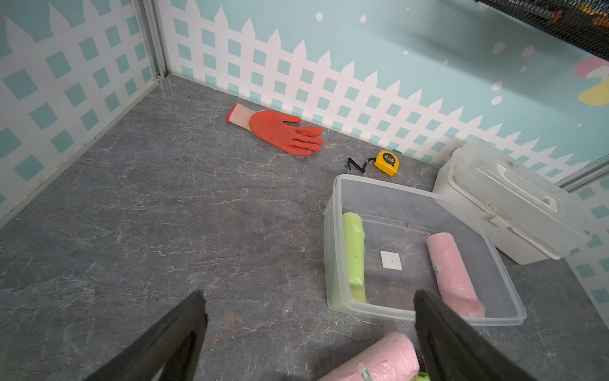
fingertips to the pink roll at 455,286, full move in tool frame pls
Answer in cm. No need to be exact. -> Go 26 cm right, 22 cm down and 19 cm forward.
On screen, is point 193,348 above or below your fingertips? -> Point 193,348 appears below the fingertips in the picture.
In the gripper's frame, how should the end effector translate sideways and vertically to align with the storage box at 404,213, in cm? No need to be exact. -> It's 20 cm right and 16 cm down.
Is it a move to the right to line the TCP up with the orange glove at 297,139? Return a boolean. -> False
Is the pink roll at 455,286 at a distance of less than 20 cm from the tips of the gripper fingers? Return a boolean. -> False
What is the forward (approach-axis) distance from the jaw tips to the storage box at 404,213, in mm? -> It's 310 mm.
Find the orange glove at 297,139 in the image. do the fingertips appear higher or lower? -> The fingertips are lower in the image.
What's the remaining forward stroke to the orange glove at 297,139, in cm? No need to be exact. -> I'd say 43 cm.
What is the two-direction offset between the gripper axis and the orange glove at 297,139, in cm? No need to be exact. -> Shift 2 cm left and 5 cm down.
